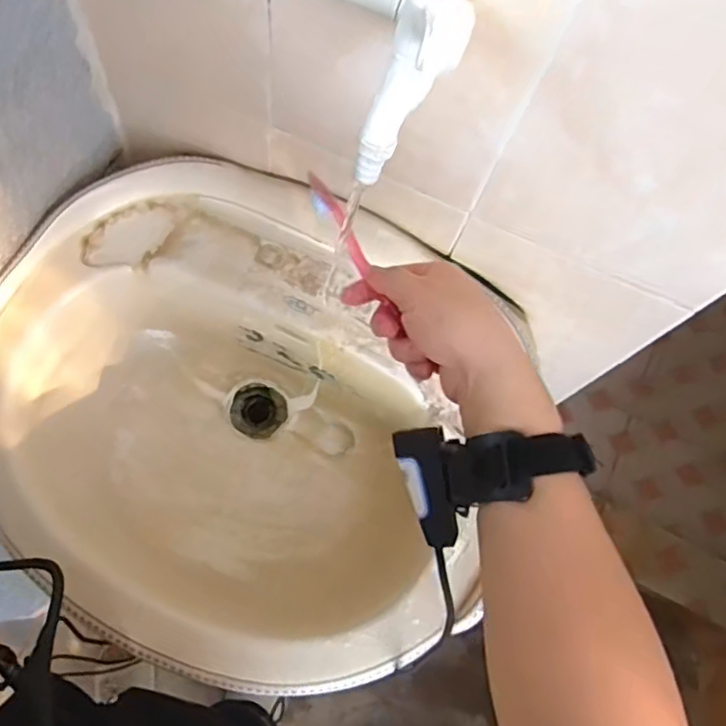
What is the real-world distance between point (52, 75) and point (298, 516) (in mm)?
498

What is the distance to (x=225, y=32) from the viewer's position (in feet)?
1.606

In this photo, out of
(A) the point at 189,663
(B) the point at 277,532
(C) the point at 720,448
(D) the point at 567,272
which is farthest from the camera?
(C) the point at 720,448

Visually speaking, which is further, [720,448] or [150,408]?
[720,448]

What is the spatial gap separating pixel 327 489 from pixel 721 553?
1.037 metres

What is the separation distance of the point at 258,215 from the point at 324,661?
17.09 inches

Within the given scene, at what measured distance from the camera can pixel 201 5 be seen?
0.474 metres

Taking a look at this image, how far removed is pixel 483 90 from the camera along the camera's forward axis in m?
0.430

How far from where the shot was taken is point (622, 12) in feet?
1.156

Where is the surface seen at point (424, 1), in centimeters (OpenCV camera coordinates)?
(2.7, -17.0, 29.1)

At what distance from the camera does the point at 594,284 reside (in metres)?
0.563

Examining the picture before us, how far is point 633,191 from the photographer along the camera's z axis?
0.455 meters

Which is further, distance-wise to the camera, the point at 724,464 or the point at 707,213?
the point at 724,464

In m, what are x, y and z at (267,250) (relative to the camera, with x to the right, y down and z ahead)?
(-0.103, -0.119, 0.636)

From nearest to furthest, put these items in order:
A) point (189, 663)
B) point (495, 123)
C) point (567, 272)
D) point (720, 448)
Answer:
point (495, 123), point (189, 663), point (567, 272), point (720, 448)

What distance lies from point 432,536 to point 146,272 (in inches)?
16.56

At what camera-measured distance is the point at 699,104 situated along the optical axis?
1.254ft

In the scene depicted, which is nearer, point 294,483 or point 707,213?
point 707,213

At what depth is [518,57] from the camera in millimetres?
399

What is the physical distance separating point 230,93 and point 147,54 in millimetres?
86

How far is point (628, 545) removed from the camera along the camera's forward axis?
1.341 metres

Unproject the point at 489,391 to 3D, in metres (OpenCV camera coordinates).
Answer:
(0.067, 0.015, 0.347)

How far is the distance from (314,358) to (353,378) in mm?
48
